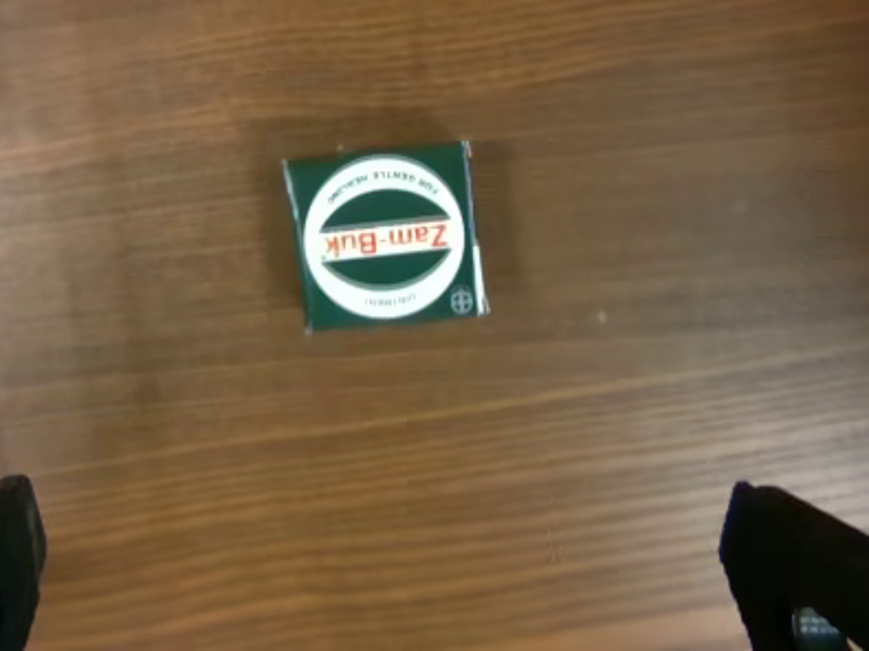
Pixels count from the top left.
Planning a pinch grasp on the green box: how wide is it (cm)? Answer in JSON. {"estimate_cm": 6}
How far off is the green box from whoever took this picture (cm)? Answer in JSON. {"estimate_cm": 25}
